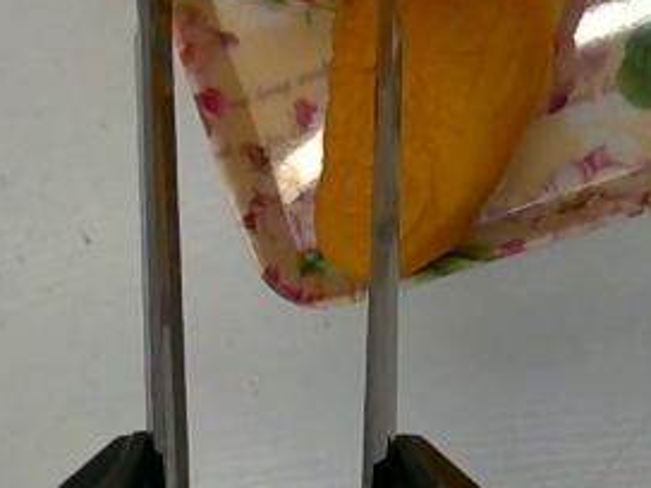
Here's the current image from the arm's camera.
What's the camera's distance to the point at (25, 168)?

33.6cm.

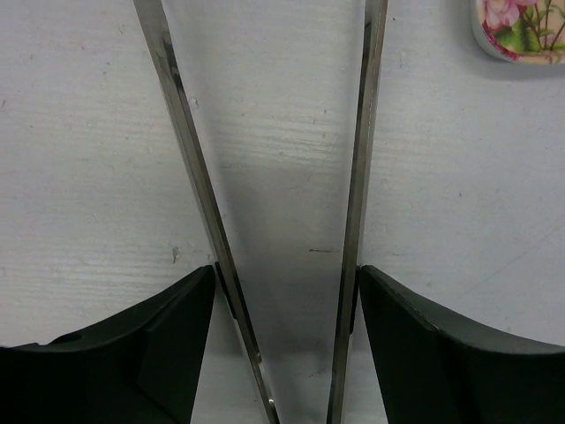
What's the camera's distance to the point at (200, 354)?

12.4cm.

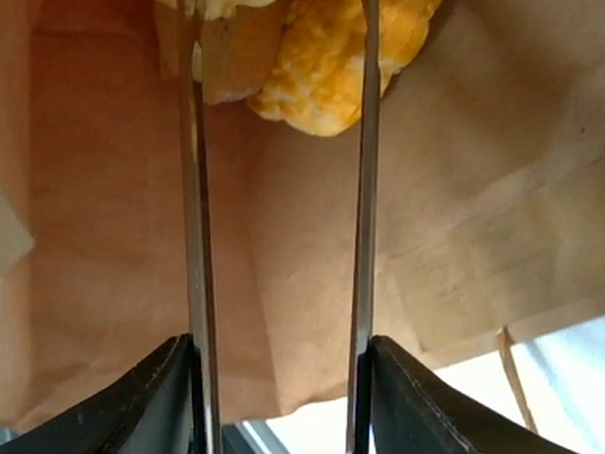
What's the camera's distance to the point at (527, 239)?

22.4cm.

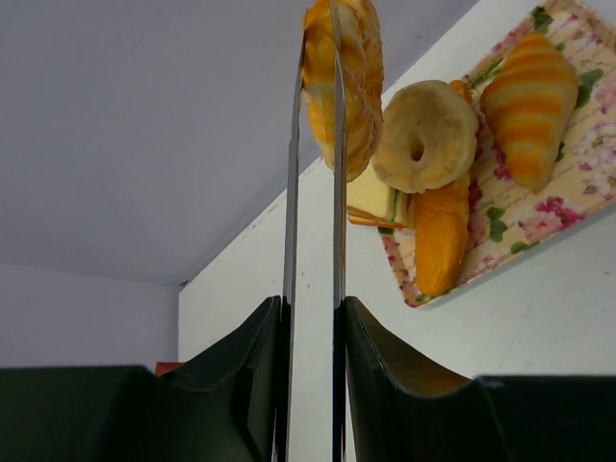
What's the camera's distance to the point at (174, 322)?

105.3cm.

